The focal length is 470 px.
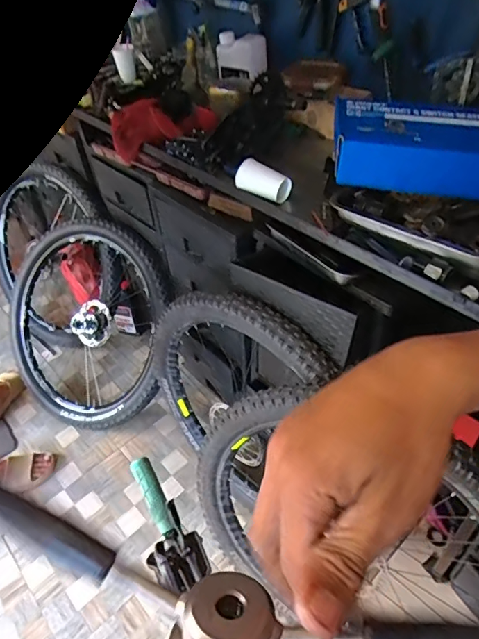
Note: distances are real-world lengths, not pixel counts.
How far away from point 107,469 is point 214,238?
32.71 inches

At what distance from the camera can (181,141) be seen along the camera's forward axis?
1056 mm

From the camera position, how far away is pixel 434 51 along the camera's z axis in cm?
97.9

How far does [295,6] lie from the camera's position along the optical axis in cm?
106.4

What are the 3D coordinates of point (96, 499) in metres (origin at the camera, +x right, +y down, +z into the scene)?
(-0.425, 0.535, 1.389)

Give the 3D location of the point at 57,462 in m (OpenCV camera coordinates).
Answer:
(-0.579, 0.456, 1.482)

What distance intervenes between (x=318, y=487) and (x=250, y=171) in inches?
31.19

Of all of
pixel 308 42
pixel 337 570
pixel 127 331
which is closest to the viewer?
pixel 337 570

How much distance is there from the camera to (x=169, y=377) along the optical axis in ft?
4.320

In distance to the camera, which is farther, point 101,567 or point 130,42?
point 130,42

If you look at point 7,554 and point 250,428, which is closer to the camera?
point 250,428

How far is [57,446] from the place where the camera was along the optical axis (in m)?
1.525

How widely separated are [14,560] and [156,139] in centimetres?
118.1

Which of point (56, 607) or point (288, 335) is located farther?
point (56, 607)

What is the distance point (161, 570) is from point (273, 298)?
0.527 m

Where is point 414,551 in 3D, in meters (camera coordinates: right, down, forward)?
(0.483, 0.638, 1.284)

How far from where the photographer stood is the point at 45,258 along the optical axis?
1624 mm

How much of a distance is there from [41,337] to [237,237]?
114.2 centimetres

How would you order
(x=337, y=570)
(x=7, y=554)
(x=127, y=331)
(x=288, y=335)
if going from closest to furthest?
(x=337, y=570) < (x=288, y=335) < (x=7, y=554) < (x=127, y=331)

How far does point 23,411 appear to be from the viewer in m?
1.637

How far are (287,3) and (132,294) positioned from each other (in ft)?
3.459

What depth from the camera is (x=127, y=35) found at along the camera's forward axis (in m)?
1.414

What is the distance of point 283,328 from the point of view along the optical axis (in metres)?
0.904
